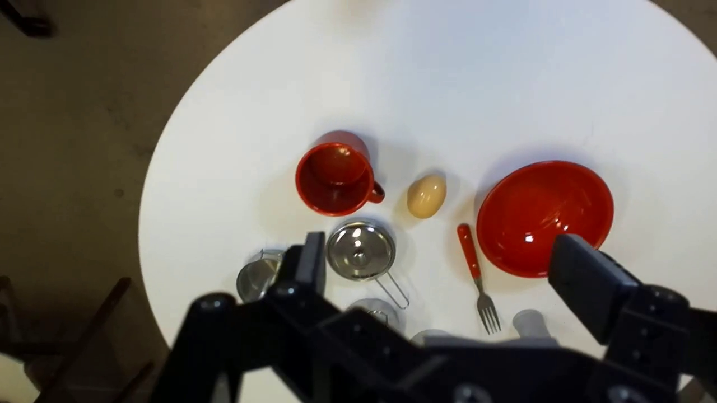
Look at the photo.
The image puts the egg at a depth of 527 mm.
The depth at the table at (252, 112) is 536 mm.
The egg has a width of 52 mm.
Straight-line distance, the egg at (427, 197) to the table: 253 mm.
